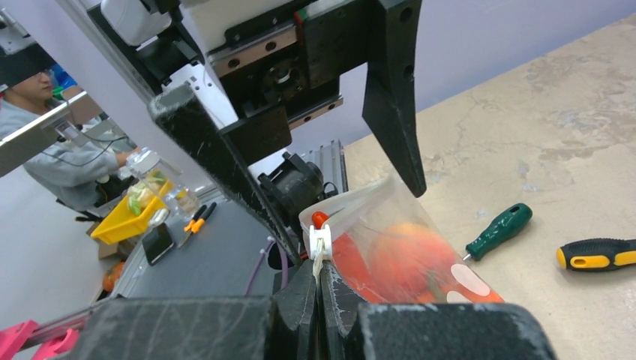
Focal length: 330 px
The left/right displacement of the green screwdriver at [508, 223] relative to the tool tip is 21.7 centimetres to the right.
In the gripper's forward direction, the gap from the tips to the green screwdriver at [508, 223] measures 15.8 centimetres.
